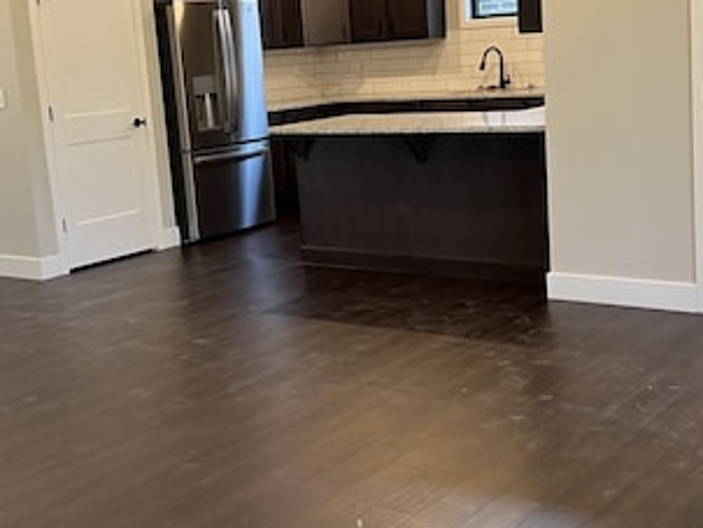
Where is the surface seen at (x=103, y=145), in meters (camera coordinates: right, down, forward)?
(-1.67, -0.80, 7.08)

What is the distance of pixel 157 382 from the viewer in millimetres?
4454

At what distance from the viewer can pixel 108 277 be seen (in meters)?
6.68

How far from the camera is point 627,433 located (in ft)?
11.6

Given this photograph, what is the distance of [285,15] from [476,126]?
13.4 ft

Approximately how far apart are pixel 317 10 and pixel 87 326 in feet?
15.0

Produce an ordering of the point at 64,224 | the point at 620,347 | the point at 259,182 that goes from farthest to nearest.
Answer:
the point at 259,182
the point at 64,224
the point at 620,347

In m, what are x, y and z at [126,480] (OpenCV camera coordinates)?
(-0.73, 0.70, 3.45)

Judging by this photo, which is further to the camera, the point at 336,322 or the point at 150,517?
the point at 336,322

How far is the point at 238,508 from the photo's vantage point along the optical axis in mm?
3174

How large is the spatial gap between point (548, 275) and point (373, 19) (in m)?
4.27

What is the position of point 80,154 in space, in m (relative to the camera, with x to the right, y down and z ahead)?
(-1.78, -0.72, 6.93)

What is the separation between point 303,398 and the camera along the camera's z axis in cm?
410

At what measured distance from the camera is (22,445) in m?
3.83

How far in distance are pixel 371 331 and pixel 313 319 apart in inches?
16.1

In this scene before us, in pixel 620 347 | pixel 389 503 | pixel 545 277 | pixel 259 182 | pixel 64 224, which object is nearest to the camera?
pixel 389 503

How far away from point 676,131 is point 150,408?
2.62 m

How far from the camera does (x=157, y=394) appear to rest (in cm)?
430

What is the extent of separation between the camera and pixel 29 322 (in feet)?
18.6

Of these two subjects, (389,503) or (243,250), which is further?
(243,250)

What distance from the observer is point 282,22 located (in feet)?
29.7

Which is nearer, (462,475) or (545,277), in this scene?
(462,475)

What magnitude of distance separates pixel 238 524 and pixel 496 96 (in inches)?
223
